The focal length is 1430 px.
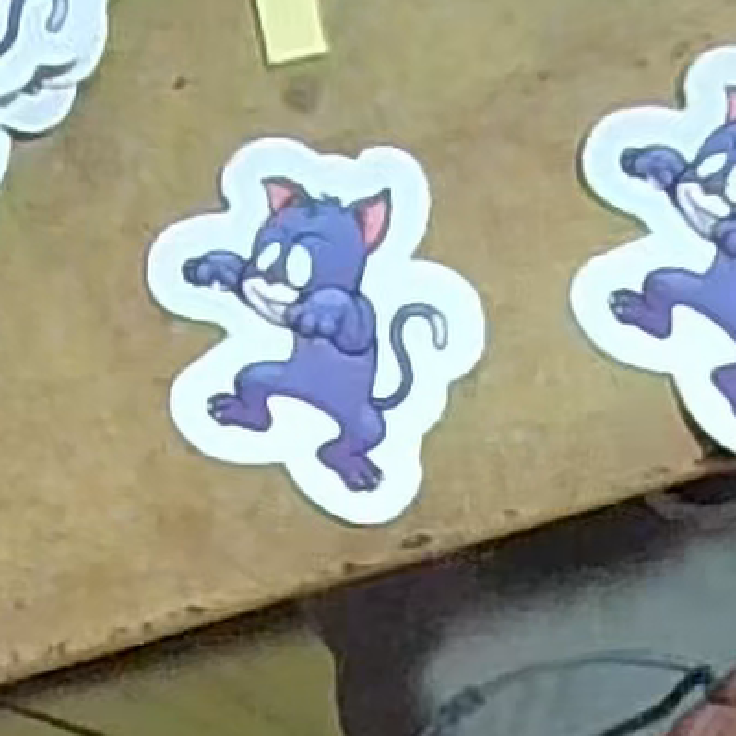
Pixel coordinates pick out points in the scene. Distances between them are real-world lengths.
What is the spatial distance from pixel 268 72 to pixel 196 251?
0.033 meters

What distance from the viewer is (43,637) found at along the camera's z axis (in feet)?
0.792

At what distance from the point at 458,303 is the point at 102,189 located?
2.53 inches

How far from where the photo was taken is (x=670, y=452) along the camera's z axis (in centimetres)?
23.8

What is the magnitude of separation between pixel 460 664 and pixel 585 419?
731 mm

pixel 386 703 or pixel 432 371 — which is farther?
pixel 386 703

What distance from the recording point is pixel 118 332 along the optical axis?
0.246 metres

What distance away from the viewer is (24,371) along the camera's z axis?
24.6 cm

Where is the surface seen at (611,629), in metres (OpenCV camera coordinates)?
(0.161, 0.173, 0.944)

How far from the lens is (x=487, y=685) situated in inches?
37.20

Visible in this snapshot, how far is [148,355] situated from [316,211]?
38 mm

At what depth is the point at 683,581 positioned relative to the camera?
0.938m

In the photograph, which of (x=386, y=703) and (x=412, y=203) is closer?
(x=412, y=203)

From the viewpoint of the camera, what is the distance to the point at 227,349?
244mm

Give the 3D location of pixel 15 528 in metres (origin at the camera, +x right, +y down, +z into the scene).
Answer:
(-0.060, 0.027, 0.243)

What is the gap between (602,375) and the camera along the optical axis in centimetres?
23.8

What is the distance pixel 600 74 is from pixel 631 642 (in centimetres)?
74.7

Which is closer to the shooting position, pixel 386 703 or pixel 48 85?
pixel 48 85

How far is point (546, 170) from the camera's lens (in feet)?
0.797

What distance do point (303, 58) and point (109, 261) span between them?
1.88 inches

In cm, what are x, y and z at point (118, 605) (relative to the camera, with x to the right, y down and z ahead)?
(-4.2, 4.0, 24.0)
